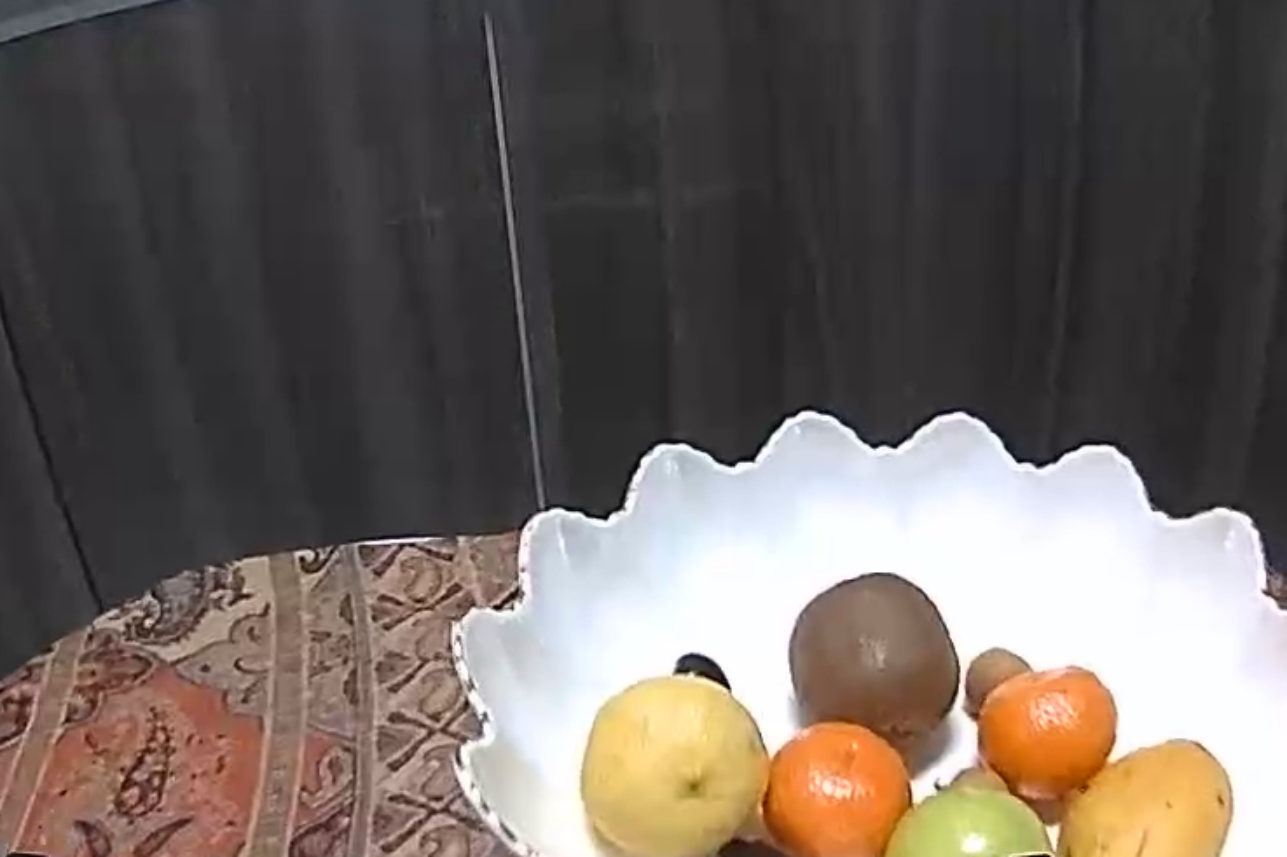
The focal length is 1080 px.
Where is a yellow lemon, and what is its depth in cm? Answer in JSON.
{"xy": [671, 777], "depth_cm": 28.1}
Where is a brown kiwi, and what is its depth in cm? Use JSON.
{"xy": [870, 655], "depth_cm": 32.4}
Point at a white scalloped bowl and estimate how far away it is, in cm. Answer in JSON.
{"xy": [1205, 594], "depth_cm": 32.5}
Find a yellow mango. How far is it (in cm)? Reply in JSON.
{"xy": [1149, 835], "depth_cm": 25.7}
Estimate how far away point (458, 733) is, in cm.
38.1
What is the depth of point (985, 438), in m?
0.40
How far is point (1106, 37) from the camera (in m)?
0.62
